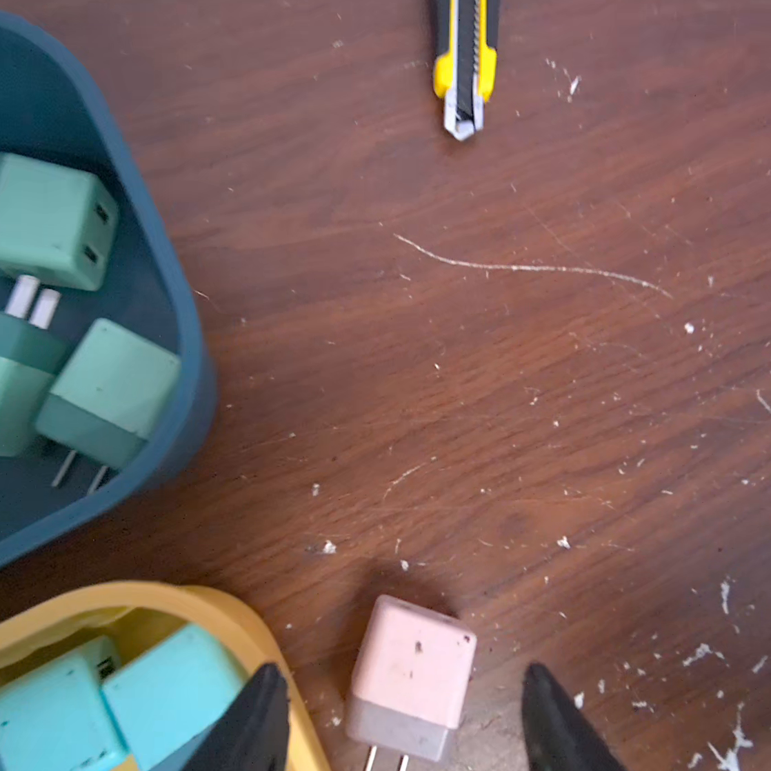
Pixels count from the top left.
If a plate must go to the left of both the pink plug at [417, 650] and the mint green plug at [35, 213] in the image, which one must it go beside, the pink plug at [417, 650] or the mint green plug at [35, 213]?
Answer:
the mint green plug
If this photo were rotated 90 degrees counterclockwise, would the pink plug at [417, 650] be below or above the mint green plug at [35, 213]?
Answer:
above
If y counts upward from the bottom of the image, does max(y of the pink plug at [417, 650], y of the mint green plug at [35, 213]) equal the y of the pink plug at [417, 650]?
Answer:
no
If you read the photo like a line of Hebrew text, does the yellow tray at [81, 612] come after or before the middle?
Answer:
after
